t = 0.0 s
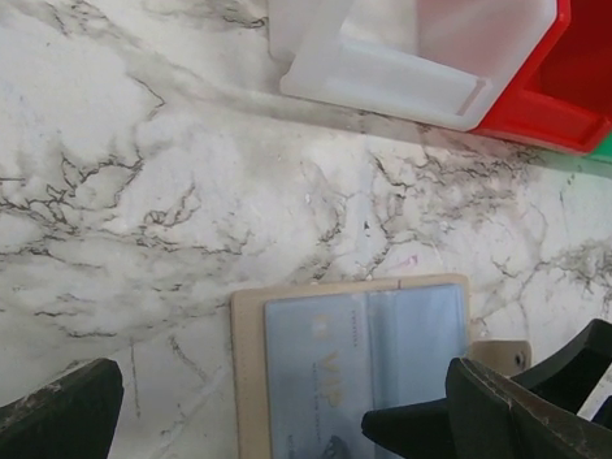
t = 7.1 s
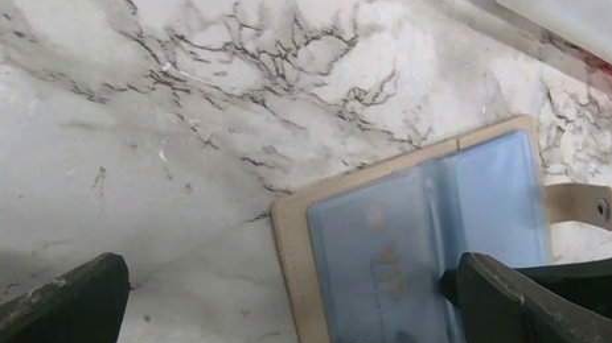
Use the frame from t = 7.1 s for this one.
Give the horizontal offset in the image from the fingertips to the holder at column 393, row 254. Measured left/right from the fingertips, the holder at column 393, row 254 sits 3.8 cm to the right.
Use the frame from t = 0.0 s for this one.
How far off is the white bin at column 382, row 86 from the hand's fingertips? Measured at the fingertips, my distance to the white bin at column 382, row 86 is 15.6 cm.
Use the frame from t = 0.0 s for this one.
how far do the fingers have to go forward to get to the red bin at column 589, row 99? Ignoring sideways offset, the red bin at column 589, row 99 is ahead of the fingertips along the approach axis by 24.2 cm.
